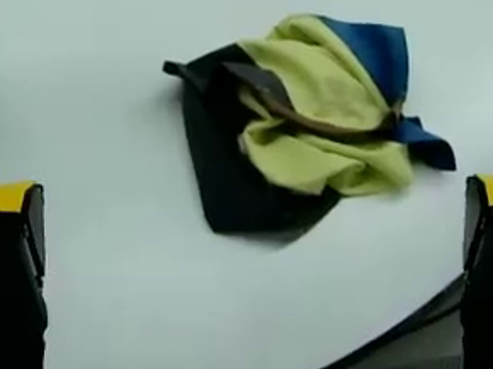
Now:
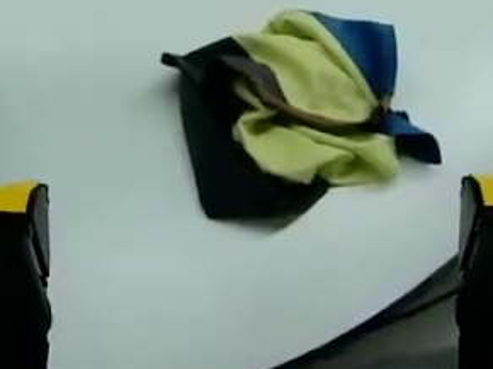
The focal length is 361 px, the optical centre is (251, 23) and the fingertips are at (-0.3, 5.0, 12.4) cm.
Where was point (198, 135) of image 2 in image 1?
[201, 145]
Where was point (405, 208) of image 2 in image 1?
[419, 218]
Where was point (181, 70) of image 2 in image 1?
[183, 79]
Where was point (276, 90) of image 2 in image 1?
[283, 98]
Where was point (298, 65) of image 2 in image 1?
[305, 71]
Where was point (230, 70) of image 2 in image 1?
[234, 78]
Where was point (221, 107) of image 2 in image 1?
[226, 117]
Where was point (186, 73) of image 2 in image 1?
[189, 82]
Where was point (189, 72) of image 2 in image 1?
[192, 80]
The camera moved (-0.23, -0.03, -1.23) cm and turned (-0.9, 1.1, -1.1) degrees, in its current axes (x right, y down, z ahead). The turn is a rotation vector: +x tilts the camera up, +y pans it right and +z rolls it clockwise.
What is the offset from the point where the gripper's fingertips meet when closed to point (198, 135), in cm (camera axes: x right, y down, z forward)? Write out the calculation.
Match in image 1: (201, 145)
Lens distortion: small
Without the rotation = (201, 145) rotated by (0.9, -1.1, 1.1) degrees = (192, 138)
Parallax in x = 192 - 198 = -6 px, too small to triangulate
Estimated depth ≈ 30.5 cm
Right of the camera ≈ -4.7 cm
Down from the camera ≈ 9.8 cm
Offset = (right, down, depth) - fingertips = (-4.7, 9.8, 30.5) - (-0.3, 5.0, 12.4) = (-4.4, 4.8, 18.1) cm
If I closed now, would that point be between the fingertips? no
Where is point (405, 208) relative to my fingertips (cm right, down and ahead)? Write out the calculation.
Match in image 1: (419, 218)
Lens distortion: too large to triangulate
Estimated depth ≈ 27.9 cm
Right of the camera ≈ 14.2 cm
Down from the camera ≈ 17.0 cm
Offset = (right, down, depth) - fingertips = (14.2, 17.0, 27.9) - (-0.3, 5.0, 12.4) = (14.5, 12.0, 15.5) cm
If I closed now, would that point be between the fingertips? no
